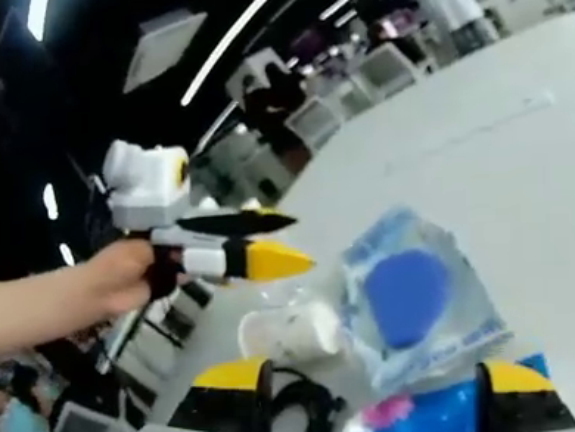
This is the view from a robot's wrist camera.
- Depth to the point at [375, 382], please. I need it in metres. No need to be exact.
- 0.20 m
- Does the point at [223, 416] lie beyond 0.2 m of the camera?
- no
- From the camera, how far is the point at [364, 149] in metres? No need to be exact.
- 0.72 m
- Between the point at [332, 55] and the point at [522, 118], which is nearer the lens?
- the point at [522, 118]
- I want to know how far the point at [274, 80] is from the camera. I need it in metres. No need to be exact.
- 3.28 m
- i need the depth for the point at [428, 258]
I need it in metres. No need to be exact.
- 0.26 m
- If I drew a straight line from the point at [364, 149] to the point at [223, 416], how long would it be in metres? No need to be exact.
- 0.71 m
